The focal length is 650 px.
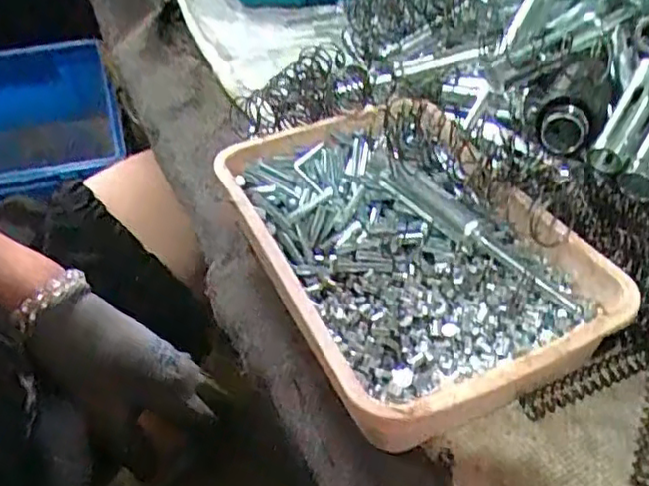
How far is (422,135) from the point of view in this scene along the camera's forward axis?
14.53 inches

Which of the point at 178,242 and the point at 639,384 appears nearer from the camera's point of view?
the point at 639,384

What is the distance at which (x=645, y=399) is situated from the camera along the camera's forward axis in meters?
0.284

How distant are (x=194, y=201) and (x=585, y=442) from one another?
0.269m

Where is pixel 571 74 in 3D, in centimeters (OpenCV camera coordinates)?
(13.0, -8.9, 34.0)

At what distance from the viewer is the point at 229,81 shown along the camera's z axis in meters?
0.515

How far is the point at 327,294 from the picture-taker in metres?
0.324

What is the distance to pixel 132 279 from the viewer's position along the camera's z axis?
1.869 ft

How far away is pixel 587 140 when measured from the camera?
33.5cm

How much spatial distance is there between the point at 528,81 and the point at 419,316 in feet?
0.512

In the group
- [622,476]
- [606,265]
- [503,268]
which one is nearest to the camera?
[622,476]

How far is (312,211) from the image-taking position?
0.348 meters

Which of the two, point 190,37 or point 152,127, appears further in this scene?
point 190,37

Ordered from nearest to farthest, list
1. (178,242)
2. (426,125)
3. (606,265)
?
(606,265), (426,125), (178,242)

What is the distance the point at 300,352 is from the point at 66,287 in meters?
0.198

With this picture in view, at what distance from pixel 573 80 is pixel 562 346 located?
0.511 ft

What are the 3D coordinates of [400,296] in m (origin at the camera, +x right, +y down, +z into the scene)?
(0.037, 0.026, 0.318)

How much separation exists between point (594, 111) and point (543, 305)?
111 millimetres

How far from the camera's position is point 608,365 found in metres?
0.298

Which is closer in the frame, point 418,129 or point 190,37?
point 418,129

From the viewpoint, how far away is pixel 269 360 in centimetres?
31.6

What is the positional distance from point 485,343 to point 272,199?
140mm

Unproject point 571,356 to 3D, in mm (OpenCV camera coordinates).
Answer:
(101, 47, 262)
